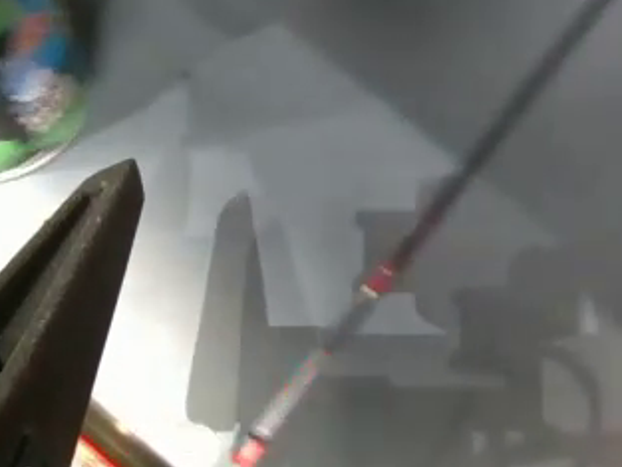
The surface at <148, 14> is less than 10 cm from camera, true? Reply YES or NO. NO
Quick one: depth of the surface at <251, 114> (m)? 0.196 m
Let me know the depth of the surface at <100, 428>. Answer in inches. 6.7 in
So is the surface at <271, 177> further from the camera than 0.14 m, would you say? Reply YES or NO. YES
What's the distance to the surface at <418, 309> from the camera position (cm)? 18.3 cm
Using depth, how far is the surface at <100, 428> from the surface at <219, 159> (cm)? 7.9 cm
